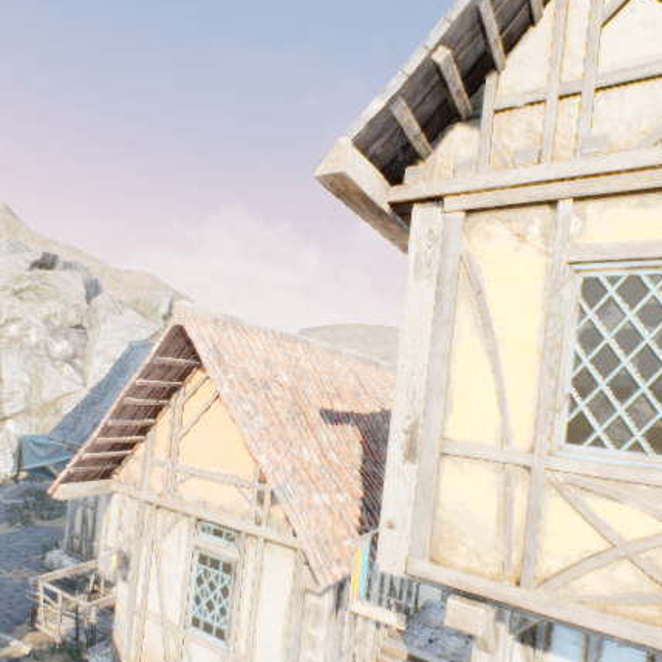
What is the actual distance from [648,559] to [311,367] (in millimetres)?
6063

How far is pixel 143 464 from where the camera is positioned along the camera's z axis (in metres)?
7.73

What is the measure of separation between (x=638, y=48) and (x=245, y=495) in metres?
6.01

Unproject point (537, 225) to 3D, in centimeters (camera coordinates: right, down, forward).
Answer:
(146, -73, 392)

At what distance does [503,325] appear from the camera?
12.8ft

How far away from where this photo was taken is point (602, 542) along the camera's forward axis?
3349mm

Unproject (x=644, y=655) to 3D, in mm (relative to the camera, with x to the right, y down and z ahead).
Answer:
(2984, 3139, 4814)

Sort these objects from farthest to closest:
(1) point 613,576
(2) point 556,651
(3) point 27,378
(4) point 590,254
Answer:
(3) point 27,378
(2) point 556,651
(4) point 590,254
(1) point 613,576

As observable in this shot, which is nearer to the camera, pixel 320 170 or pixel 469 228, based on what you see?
pixel 320 170

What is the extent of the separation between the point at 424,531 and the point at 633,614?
135cm

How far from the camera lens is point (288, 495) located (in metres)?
5.44

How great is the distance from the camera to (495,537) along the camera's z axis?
3.63m

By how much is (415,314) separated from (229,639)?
561cm

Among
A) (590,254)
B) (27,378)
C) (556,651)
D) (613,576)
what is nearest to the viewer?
(613,576)

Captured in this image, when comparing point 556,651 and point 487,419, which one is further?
point 556,651

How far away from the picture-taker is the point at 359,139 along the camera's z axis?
12.5 ft

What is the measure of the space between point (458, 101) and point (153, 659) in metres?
8.59

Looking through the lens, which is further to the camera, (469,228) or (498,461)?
(469,228)

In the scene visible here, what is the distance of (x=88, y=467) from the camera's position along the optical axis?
24.1ft

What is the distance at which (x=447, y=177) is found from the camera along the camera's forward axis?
4262 mm

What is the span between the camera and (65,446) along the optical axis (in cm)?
1209

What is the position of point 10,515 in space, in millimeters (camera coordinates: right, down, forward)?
(-11357, 6532, 15639)

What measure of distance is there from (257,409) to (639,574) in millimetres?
4298
